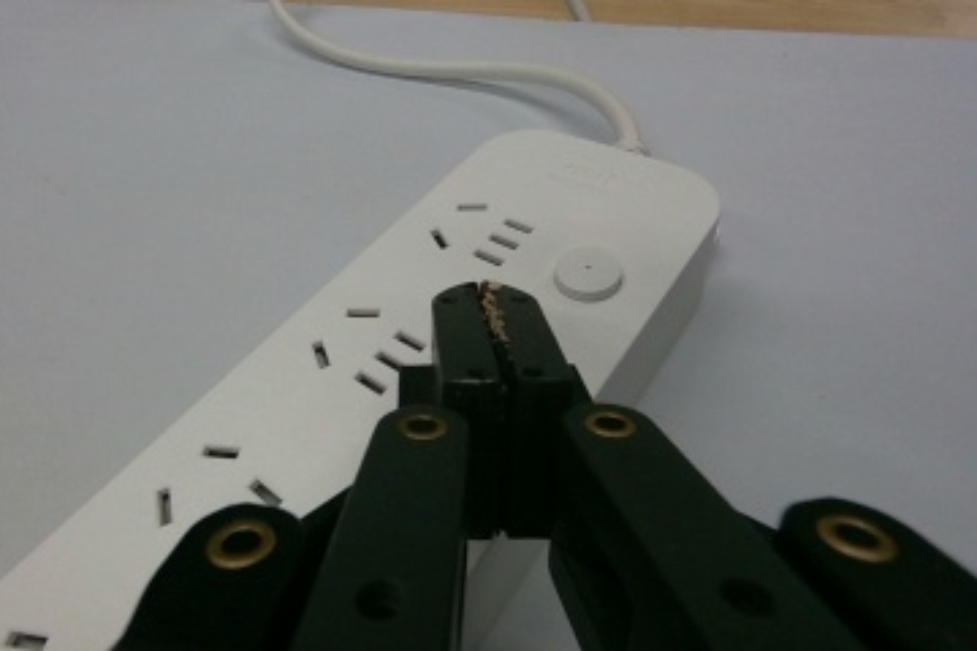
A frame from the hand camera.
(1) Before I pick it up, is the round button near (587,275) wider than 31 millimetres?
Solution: no
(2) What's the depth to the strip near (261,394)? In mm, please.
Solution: ~121 millimetres
